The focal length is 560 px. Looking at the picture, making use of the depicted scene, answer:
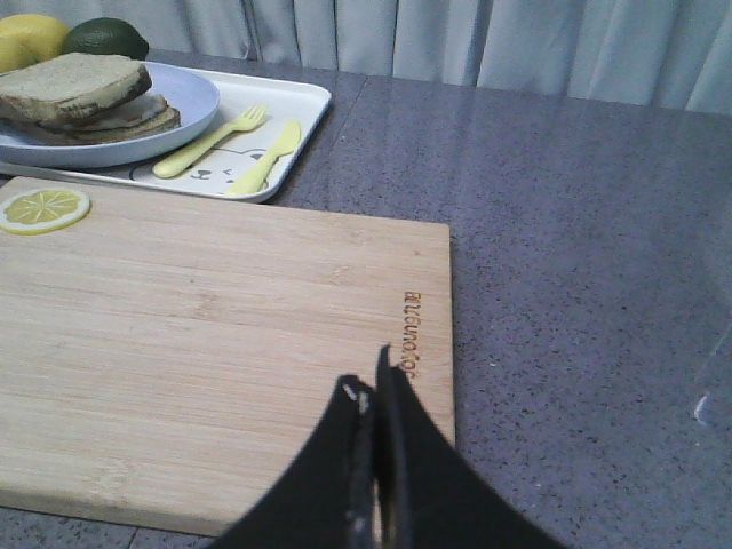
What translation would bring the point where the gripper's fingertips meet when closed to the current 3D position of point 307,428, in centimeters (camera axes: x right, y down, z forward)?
(-2.8, 4.5, 14.4)

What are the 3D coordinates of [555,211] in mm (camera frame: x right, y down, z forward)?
(161, -42, 471)

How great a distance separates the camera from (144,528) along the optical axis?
23.5cm

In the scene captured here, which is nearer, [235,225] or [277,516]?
[277,516]

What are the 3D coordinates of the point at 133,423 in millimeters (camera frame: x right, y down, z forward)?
(-104, 73, 257)

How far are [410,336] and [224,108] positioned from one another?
0.39m

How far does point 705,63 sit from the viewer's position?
65.6 cm

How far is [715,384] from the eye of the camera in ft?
1.05

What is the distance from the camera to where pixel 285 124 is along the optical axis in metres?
0.56

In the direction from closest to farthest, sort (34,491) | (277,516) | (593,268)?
1. (277,516)
2. (34,491)
3. (593,268)

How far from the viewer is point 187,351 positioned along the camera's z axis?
294 millimetres

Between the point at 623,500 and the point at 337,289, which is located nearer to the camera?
the point at 623,500

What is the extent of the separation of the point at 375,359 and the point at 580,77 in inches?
21.36

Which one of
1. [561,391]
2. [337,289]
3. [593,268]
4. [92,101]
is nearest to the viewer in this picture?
[561,391]

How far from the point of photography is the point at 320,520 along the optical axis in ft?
0.22

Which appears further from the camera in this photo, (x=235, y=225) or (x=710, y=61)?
(x=710, y=61)

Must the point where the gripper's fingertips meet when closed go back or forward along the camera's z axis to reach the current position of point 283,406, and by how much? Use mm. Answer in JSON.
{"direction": "forward", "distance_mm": 153}

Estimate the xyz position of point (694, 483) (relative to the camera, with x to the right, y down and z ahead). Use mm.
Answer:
(157, 105, 268)

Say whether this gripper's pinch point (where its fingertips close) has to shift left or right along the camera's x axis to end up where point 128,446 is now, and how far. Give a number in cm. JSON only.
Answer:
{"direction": "left", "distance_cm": 10.5}

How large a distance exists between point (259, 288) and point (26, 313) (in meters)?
0.12

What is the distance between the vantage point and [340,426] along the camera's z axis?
0.09m

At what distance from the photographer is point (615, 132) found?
621mm

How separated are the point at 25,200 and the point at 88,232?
0.198 feet

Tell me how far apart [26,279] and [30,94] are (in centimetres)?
18.6

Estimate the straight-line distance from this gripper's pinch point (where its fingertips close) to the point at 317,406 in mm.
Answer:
160

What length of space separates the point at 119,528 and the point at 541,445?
0.639 ft

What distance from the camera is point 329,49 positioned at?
71.8 cm
